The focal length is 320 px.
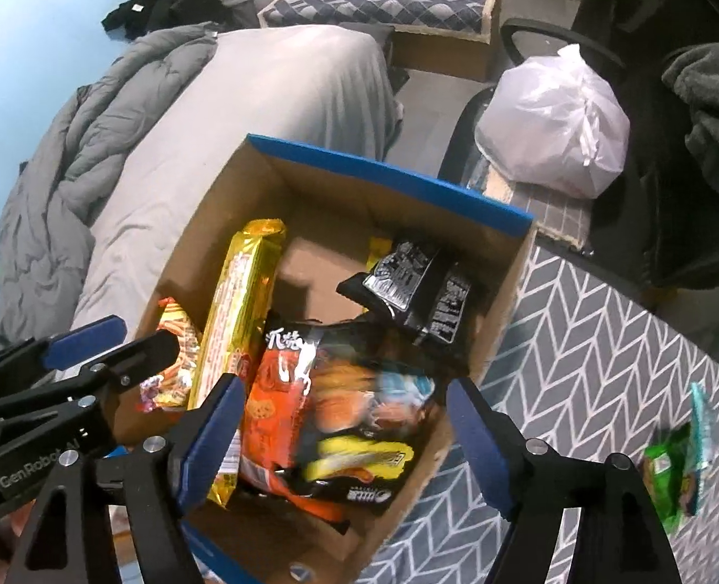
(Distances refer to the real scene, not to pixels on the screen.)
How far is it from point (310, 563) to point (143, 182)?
1013 millimetres

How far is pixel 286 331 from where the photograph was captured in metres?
0.19

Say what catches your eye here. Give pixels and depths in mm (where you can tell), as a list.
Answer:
- long gold packet [236, 315]: 202 mm
- orange-and-black packet [336, 398]: 173 mm
- black packet [415, 287]: 192 mm
- white plastic bag [558, 120]: 338 mm
- small colourful packet [174, 367]
- green packet [678, 472]

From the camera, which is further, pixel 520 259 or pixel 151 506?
pixel 520 259

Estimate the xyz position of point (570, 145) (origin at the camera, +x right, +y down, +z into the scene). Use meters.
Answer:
(0.295, -0.203, 0.345)

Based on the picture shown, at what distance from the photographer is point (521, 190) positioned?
1.418 ft

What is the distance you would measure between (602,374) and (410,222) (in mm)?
203

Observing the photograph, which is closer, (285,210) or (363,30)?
(285,210)

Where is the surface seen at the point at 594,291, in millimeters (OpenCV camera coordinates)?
(201, -1, 223)

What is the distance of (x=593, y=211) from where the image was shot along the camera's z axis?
1.393 feet

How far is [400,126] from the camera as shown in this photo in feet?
3.69

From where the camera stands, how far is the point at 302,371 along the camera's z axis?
0.576 ft

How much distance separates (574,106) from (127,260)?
1.02 metres

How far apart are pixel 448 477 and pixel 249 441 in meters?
0.15

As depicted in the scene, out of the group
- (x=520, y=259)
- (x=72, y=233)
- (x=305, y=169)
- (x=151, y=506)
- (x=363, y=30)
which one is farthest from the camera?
(x=363, y=30)

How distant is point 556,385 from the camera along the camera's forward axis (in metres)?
0.21

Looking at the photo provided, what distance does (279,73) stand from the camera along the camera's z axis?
2.476 ft

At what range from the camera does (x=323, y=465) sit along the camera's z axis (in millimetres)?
164
